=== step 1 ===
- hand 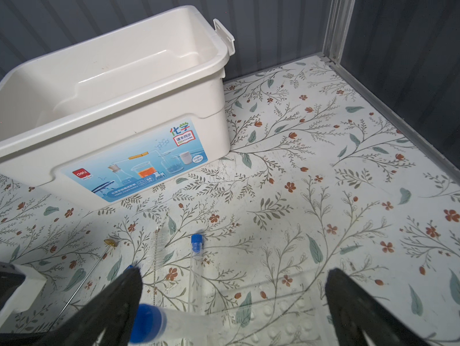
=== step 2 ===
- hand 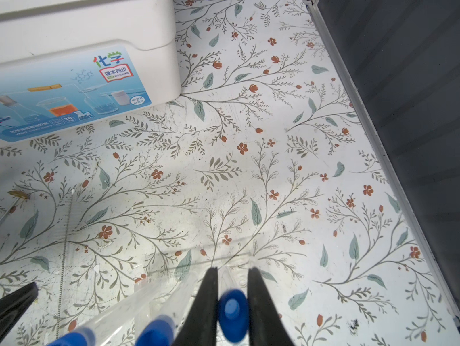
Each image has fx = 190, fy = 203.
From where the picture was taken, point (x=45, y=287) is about 228 mm away.
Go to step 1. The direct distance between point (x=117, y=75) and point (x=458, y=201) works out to 571 mm.
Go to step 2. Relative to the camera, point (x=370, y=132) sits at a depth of 372 mm.
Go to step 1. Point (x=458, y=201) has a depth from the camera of 245 mm.
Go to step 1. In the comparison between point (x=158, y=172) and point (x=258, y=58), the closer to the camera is point (x=158, y=172).
